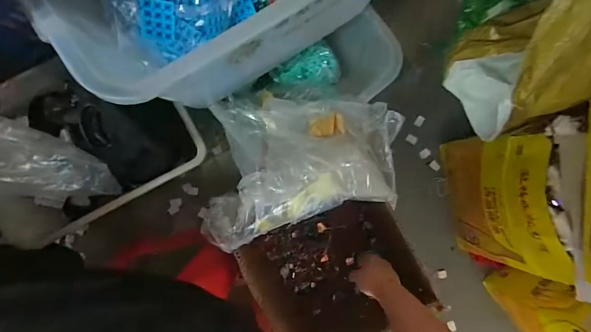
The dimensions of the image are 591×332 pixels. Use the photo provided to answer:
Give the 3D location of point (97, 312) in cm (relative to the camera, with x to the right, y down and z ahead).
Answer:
(-20.4, 15.1, 35.0)

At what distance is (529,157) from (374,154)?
281 mm

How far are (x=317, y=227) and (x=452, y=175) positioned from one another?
413 mm

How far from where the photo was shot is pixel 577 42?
46.7 centimetres

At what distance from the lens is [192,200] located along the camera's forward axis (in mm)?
947

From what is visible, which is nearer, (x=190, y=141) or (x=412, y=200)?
(x=190, y=141)

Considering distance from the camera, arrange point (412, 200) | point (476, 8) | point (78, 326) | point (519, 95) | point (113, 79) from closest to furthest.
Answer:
1. point (78, 326)
2. point (113, 79)
3. point (519, 95)
4. point (476, 8)
5. point (412, 200)

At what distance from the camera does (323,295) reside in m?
0.851

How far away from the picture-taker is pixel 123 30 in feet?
1.608

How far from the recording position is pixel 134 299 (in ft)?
1.252

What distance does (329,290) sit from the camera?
850 mm

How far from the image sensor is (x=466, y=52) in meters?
0.618

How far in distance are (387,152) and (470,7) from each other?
1.655 ft

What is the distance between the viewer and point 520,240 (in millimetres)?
662

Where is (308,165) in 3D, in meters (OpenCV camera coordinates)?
(0.022, -0.002, 0.574)

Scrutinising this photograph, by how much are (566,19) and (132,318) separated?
0.657 meters

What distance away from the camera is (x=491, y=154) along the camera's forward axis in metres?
0.733

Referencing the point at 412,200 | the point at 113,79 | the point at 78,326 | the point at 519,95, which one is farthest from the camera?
the point at 412,200

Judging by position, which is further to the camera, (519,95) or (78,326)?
(519,95)

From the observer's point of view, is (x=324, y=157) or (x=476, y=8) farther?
(x=476, y=8)

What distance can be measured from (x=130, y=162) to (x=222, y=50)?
13.75 inches

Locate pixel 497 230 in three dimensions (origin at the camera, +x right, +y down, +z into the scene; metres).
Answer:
(0.436, 0.139, 0.736)

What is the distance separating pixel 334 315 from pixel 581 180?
0.585 m
